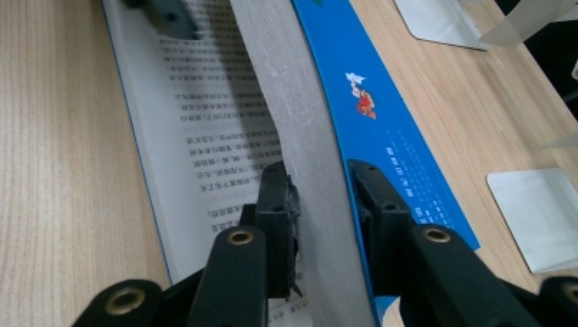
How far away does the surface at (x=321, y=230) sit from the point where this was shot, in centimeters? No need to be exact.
9 centimeters
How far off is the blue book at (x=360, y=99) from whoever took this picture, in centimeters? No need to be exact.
19 centimeters
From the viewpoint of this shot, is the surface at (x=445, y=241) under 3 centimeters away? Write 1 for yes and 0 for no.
0
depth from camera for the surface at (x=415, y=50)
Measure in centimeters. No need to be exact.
31 centimeters
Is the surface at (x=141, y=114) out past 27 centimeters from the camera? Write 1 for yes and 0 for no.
0
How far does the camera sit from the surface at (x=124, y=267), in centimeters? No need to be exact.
14 centimeters
